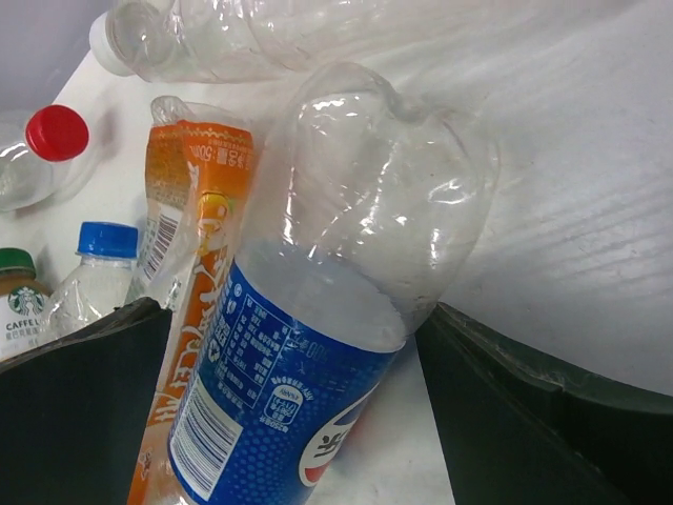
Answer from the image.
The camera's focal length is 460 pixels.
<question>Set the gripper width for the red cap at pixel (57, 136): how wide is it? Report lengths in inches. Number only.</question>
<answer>1.3</answer>
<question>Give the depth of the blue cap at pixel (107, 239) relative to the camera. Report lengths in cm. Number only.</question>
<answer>23.9</answer>
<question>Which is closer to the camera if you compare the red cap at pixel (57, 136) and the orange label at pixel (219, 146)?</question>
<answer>orange label</answer>
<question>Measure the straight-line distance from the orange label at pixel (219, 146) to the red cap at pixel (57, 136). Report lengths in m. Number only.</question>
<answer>0.160</answer>
